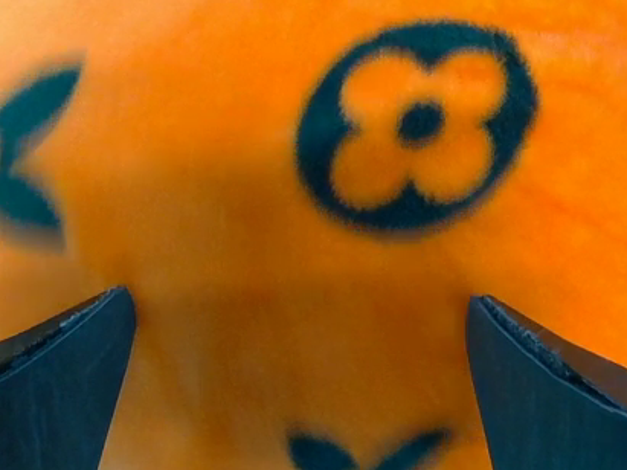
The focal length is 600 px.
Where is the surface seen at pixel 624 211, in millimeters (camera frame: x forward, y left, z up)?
(154, -83, 6)

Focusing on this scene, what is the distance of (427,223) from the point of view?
150 millimetres

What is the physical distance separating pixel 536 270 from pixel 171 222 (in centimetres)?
9.5

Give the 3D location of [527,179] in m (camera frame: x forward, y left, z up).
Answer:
(0.150, -0.055, 0.014)

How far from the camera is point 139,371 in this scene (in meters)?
0.166

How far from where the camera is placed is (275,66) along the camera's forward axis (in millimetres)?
151

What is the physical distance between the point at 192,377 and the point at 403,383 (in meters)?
0.057

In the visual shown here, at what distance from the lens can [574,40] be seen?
0.154 metres

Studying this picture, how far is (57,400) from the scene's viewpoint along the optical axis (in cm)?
10.7

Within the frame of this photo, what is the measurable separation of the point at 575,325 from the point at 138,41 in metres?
0.136

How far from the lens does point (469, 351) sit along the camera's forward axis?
14.8 centimetres

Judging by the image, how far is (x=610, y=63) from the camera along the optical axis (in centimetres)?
15.5

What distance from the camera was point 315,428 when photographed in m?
0.161

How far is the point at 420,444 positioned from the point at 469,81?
0.097 m

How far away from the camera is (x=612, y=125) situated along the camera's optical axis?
6.09 inches

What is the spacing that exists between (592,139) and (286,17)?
0.283ft

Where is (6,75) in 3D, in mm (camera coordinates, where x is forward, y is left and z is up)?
(156, 82, 43)

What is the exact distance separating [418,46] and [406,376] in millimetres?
86
